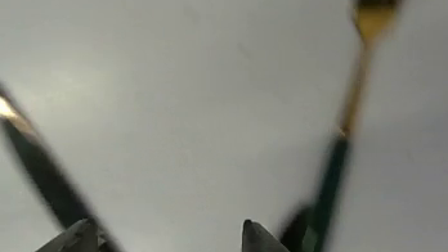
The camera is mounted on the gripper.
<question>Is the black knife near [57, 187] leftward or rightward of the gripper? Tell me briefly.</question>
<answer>Looks like left.</answer>
